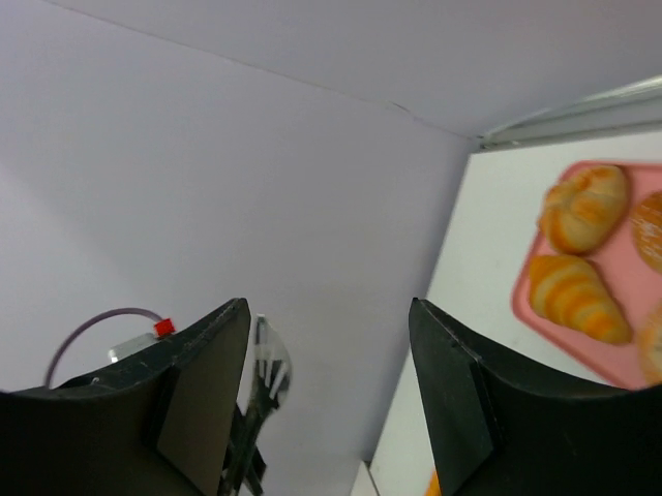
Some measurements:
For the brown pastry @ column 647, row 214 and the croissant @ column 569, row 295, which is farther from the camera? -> the croissant
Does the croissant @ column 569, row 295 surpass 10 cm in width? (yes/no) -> no
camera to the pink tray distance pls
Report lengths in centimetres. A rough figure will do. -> 40 cm
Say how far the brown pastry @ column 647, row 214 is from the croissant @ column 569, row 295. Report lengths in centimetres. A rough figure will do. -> 11 cm
